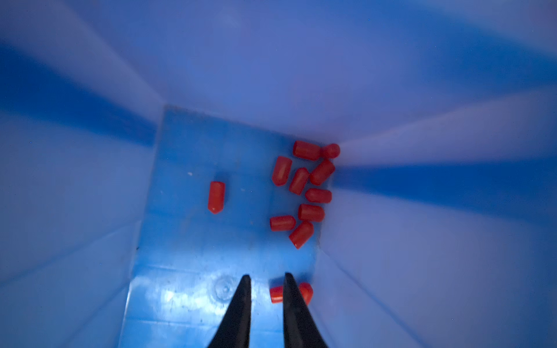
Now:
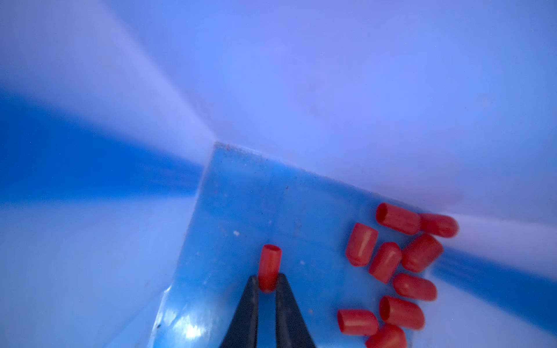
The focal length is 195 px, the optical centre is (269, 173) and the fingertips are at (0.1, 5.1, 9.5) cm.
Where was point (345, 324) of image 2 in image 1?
[273, 224]
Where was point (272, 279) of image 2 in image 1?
[219, 203]
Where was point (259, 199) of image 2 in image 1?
[205, 146]
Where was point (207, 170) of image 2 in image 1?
[161, 126]
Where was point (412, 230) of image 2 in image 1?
[315, 157]
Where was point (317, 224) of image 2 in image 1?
[250, 160]
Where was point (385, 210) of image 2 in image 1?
[296, 145]
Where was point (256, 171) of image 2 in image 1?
[200, 125]
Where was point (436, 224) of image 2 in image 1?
[328, 150]
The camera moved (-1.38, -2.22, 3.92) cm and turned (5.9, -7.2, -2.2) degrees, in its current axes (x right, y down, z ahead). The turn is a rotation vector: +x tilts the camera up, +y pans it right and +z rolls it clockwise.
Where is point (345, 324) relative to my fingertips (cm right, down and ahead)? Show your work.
In image 1: (273, 224)
Lens distortion: small
With the camera's turn undone = (273, 224) rotated by (-5.9, 7.2, 2.2) degrees = (296, 247)
Shift in y = 247 − 324 = -77 px
Pixels from centre = 247 − 173 = 74 px
Depth = (focal length × move down − pixels from centre × move ahead) ÷ shift = (195 × (-2.22) − 74 × 3.92) ÷ (-77) = (-432.9 − 290.08) ÷ (-77) = -722.98 ÷ (-77) = 9.4 cm
Right of the camera ≈ 3.7 cm
Down from the camera ≈ 6.8 cm
Offset = (right, down, depth) − fingertips = (3.7, 6.8, 9.4) − (0.1, 5.1, 9.5) = (3.6, 1.7, -0.1) cm
Would the fingertips close on that exact spot? maybe
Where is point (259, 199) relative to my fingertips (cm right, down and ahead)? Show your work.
In image 1: (205, 146)
Lens distortion: small, but non-square pixels can throw off triangulation
Depth by eye ≈ 10.6 cm
Right of the camera = (x − centre x) × depth ÷ focal length = (259 − 269) × 10.6 ÷ 195 = -0.5 cm
Down from the camera = (y − centre y) × depth ÷ focal length = (199 − 173) × 10.6 ÷ 195 = 1.4 cm
Offset = (right, down, depth) − fingertips = (-0.5, 1.4, 10.6) − (0.1, 5.1, 9.5) = (-0.6, -3.7, 1.1) cm
Would the fingertips close on that exact spot? no
